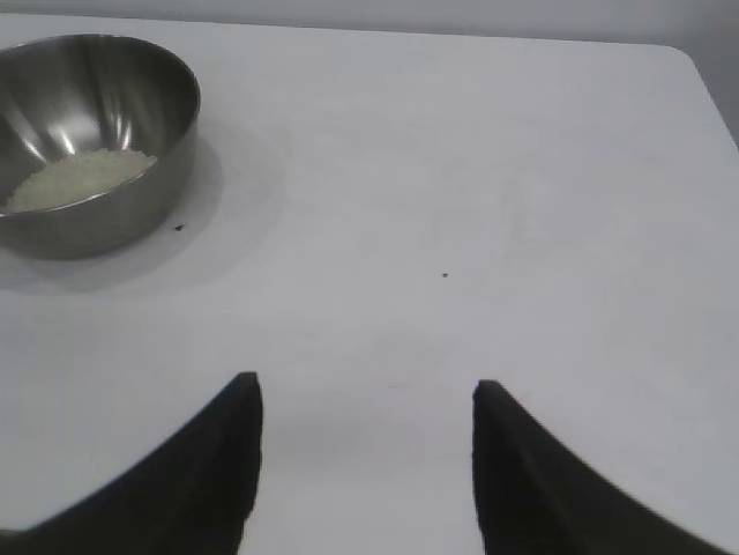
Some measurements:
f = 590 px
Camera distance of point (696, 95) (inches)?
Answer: Close to 20.8 inches.
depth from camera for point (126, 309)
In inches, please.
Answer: It's about 15.0 inches away.
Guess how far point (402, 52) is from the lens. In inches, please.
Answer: It's roughly 22.4 inches from the lens.
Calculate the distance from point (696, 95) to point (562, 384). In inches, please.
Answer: Straight line: 13.1 inches.
